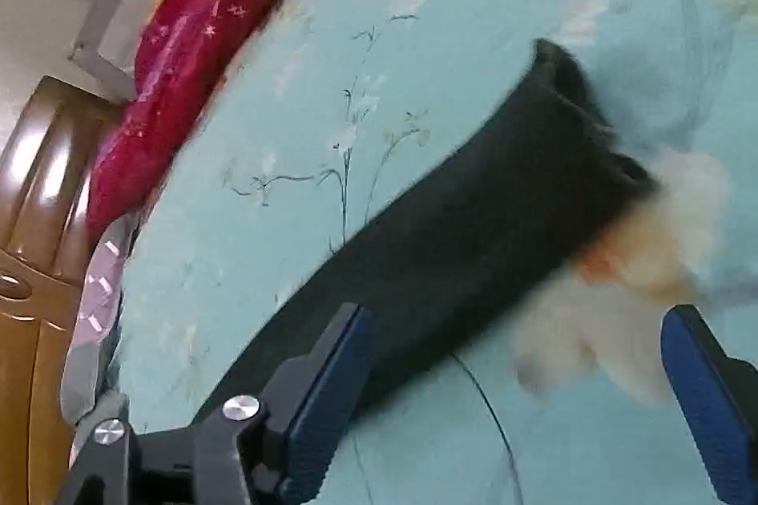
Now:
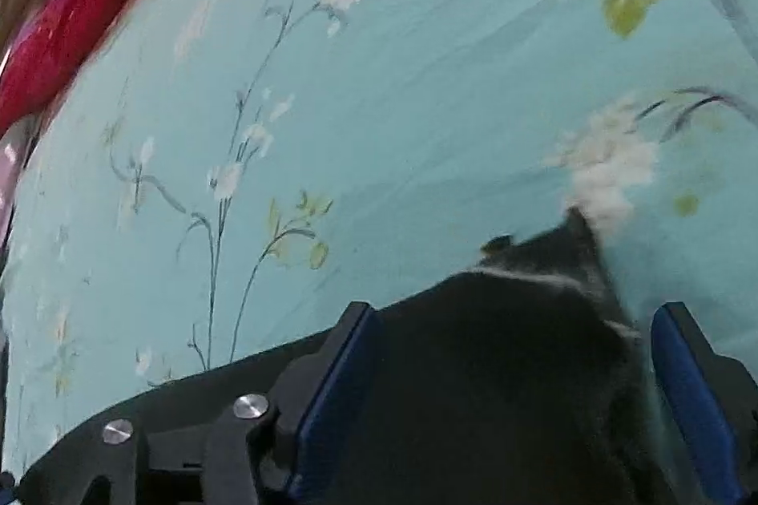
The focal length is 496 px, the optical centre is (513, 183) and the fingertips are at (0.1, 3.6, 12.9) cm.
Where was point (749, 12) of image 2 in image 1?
out of view
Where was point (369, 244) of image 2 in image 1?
[460, 112]
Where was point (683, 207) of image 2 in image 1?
[624, 10]
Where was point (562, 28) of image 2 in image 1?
out of view
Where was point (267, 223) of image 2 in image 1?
[382, 143]
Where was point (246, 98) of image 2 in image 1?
[352, 88]
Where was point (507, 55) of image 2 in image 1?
out of view
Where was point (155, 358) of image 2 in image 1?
[294, 286]
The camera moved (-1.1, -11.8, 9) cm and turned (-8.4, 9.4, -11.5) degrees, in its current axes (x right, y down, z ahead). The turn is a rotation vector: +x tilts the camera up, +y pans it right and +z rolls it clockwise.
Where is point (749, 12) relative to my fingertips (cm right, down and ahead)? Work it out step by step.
In image 1: out of view, so can't triangulate
Estimated depth ≈ 15.0 cm
Right of the camera ≈ 8.2 cm
Down from the camera ≈ -5.9 cm
Offset = (right, down, depth) - fingertips = (8.2, -5.9, 15.0) - (0.1, 3.6, 12.9) = (8.1, -9.5, 2.1) cm
Between the fingers? no
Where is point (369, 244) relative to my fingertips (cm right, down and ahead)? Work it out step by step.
In image 1: (460, 112)
Lens distortion: small
With the camera's turn undone = (460, 112) rotated by (8.4, -9.4, 11.5) degrees = (397, 14)
Parallax in y = 14 - 244 = -230 px
Pixels from centre = 14 - 183 = -169 px
Depth = (focal length · move down - pixels from centre · move ahead) / parallax = (496 · (-11.8) - (-169) · 9) / (-230) = (-5852.8 - (-1521)) / (-230) = -4331.8 / (-230) = 18.8 cm
Right of the camera ≈ -5.6 cm
Down from the camera ≈ 2.4 cm
Offset = (right, down, depth) - fingertips = (-5.6, 2.4, 18.8) - (0.1, 3.6, 12.9) = (-5.7, -1.2, 5.9) cm
Between the fingers? no
